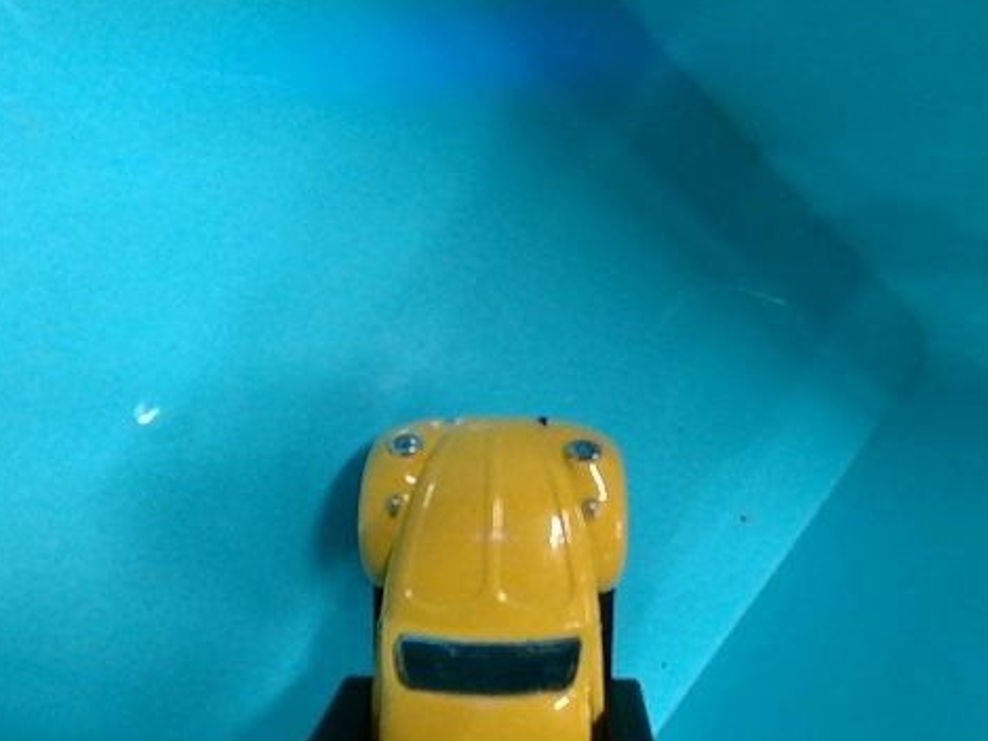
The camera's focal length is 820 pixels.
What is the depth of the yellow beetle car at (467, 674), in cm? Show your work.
Real size: about 3.9 cm
Opposite edges: (376, 674), (607, 674)
Size in the image = 607 - 376 = 231 px
Depth = focal length * real size / size in the image = 820 * 3.9 / 231 = 13.8 cm
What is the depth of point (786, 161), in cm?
18.1
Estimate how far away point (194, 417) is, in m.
0.156
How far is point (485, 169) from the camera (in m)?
0.163
